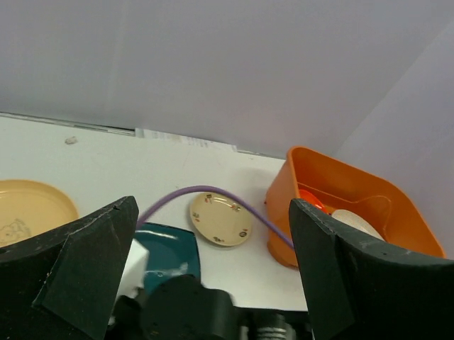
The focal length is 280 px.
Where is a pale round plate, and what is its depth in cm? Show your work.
Pixel: (220, 219)
Endpoints: (192, 202), (247, 237)
Apparent size = √((247 − 192)² + (237 − 202)²) = 65 px
Real size ≈ 15.0 cm
Depth = focal length × real size ÷ apparent size = 280 × 15.0 ÷ 65 = 64.6 cm
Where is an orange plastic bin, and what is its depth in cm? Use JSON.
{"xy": [342, 187], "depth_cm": 78.4}
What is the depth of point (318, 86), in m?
0.832
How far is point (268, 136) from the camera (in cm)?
93.8
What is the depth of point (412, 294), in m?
0.053
